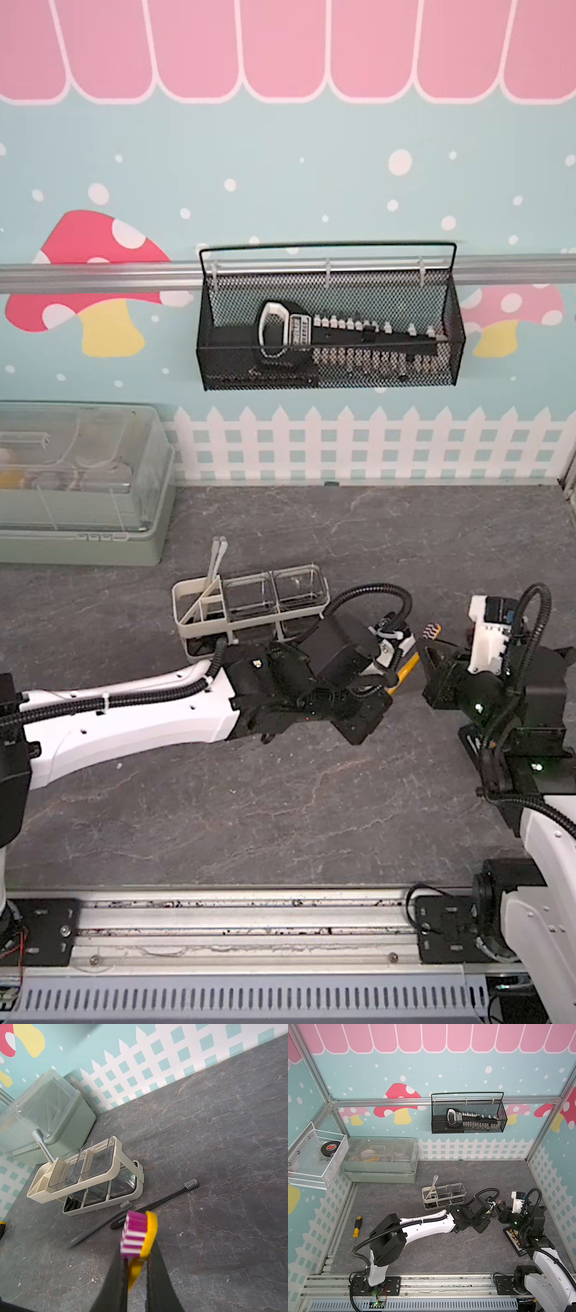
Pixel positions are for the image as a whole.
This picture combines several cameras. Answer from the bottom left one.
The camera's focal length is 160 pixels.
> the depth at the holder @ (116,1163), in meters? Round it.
I'd say 0.27 m.
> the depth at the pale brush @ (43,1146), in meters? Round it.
I'd say 0.33 m.
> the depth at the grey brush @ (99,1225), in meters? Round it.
I'd say 0.34 m.
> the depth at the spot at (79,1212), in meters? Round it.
I'd say 0.39 m.
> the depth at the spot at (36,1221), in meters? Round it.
I'd say 0.48 m.
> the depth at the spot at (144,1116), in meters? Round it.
I'd say 0.47 m.
